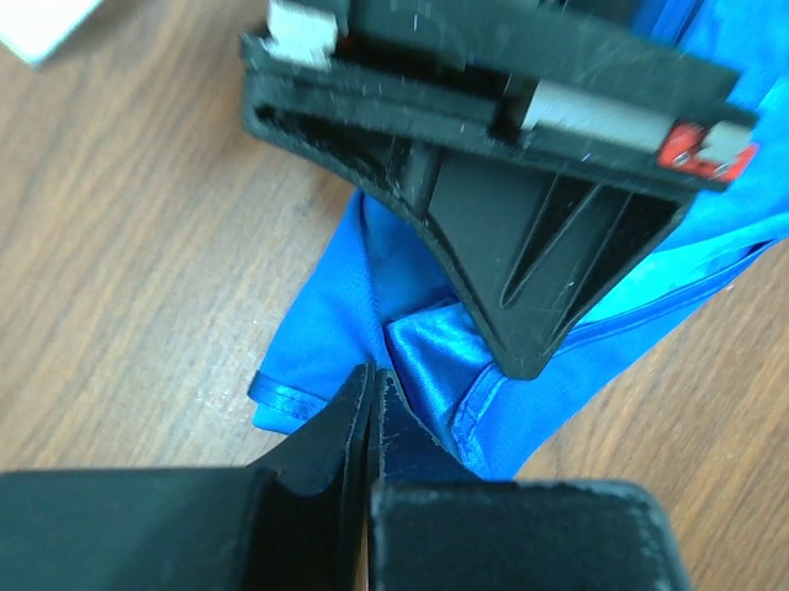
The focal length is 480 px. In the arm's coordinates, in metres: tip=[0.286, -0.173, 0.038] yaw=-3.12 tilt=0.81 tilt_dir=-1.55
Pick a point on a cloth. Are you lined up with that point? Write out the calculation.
Cloth: at (376, 302)
Going straight down, the gripper lands at: (378, 364)
Gap right in the image: about -0.001 m
Gap up in the image: about 0.023 m
Image right, in the arm's axes = (cos(yaw), sin(yaw)) = (cos(-3.12), sin(-3.12)) = (-1.000, -0.022)
Image up, in the arm's axes = (-sin(yaw), cos(yaw)) = (0.022, -1.000)
Move = gap right * image right + gap up * image up = -0.001 * (-1.000, -0.022) + 0.023 * (0.022, -1.000) = (0.002, -0.023) m
Goal = tip + move = (0.286, -0.173) + (0.002, -0.023) = (0.288, -0.196) m
Distance to move = sqrt(0.002^2 + (-0.023)^2) = 0.023 m
Lined up (within 0.02 m)? 0.023 >= 0.02, so no
